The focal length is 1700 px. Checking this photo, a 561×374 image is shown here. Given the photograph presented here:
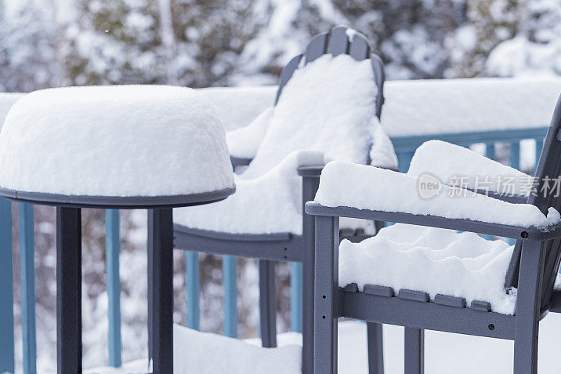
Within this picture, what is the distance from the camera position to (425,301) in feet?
10.8

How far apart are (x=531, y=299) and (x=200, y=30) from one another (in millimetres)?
21190

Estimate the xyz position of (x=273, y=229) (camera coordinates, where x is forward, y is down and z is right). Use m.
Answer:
(4.58, 0.11, -0.02)

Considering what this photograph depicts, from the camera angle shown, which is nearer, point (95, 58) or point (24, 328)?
point (24, 328)

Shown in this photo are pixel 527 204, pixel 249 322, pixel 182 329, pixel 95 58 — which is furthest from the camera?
pixel 95 58

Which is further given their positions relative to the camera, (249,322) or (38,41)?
(38,41)

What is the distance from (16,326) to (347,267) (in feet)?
61.0

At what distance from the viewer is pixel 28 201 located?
3.24 meters

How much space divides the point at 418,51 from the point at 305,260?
19.7 meters

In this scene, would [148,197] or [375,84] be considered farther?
[375,84]

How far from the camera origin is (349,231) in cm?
467

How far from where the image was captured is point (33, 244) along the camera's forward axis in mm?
5128

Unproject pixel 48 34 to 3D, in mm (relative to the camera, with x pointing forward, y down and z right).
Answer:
(24808, -2227, -3386)

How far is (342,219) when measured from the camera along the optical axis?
465cm

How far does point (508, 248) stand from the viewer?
11.4 feet

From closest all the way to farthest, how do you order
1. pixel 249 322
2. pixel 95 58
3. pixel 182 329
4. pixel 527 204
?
1. pixel 527 204
2. pixel 182 329
3. pixel 249 322
4. pixel 95 58

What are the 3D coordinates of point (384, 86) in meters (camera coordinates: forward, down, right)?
(5.52, -0.32, 0.34)

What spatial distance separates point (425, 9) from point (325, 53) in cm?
1920

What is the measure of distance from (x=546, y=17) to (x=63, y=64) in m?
7.46

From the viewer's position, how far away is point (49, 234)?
77.2 feet

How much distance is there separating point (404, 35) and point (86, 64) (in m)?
4.52

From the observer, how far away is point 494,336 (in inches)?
127

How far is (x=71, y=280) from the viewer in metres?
3.67
